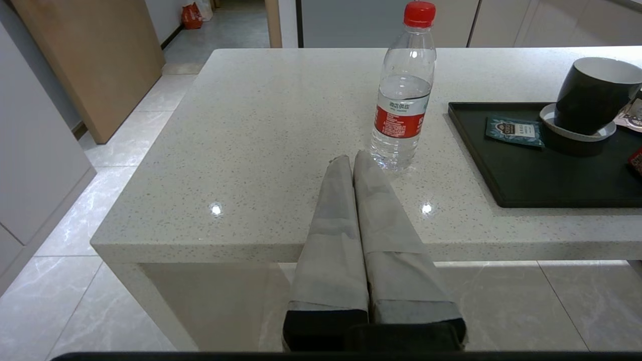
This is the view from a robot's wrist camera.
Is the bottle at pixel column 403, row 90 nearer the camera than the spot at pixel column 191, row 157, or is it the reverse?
bottle at pixel column 403, row 90
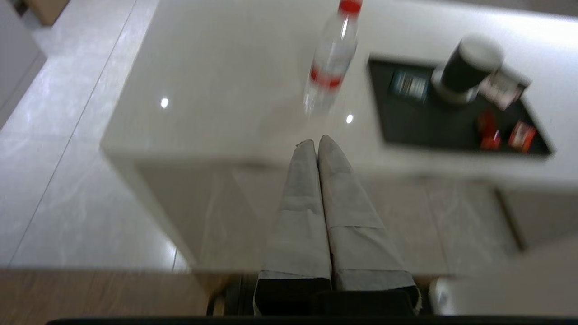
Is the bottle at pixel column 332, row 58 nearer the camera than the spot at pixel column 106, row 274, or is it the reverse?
bottle at pixel column 332, row 58
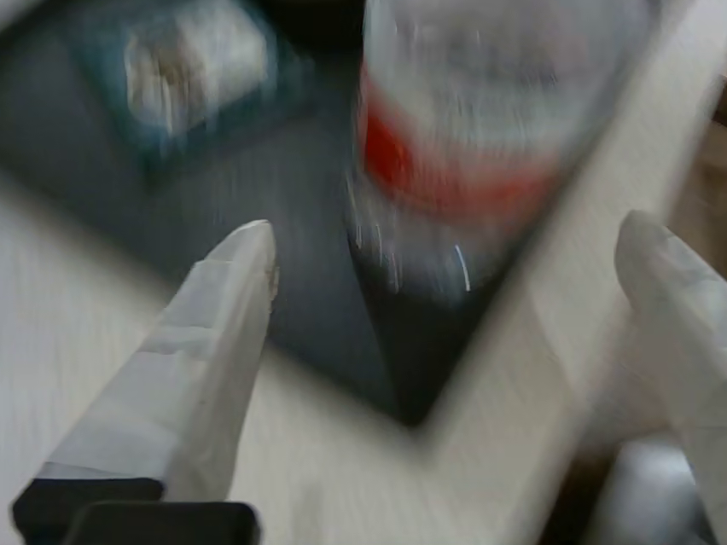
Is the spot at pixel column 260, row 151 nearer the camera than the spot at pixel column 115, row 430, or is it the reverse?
spot at pixel column 115, row 430
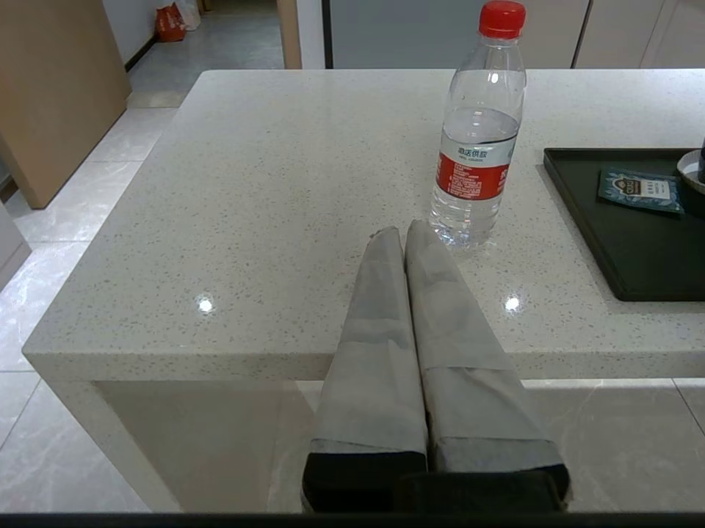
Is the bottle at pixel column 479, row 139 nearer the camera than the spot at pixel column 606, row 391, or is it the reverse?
bottle at pixel column 479, row 139
